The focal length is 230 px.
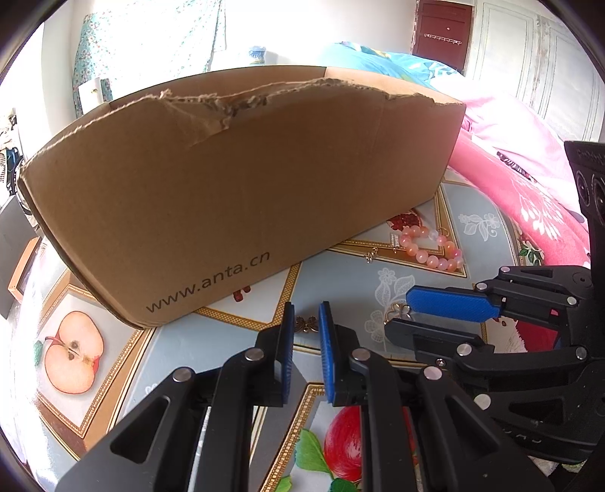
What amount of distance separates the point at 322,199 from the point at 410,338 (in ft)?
0.284

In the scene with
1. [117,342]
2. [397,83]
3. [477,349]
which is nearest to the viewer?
[477,349]

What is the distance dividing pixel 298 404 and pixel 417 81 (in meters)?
0.626

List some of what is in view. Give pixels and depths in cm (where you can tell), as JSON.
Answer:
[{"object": "pink bead bracelet", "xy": [435, 250]}, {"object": "brown cardboard box", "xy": [242, 182], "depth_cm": 8.5}]

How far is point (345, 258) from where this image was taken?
0.521 ft

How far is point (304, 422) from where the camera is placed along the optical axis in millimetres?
89

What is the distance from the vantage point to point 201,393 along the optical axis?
6.6cm

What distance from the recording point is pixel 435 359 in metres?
0.087

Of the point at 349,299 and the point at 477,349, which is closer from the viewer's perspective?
the point at 477,349

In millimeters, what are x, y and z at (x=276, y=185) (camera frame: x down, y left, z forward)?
(-30, 11, 96)

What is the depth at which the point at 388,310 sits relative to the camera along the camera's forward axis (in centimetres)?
13.3

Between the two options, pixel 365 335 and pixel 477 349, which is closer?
pixel 477 349

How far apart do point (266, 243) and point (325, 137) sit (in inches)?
2.37

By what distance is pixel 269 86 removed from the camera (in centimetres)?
6.4

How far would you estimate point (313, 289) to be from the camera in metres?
0.140

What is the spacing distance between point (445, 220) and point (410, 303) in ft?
0.393

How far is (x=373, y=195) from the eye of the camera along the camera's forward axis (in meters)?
0.145

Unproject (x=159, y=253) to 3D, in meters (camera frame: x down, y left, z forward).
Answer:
(-0.001, 0.059, 0.084)
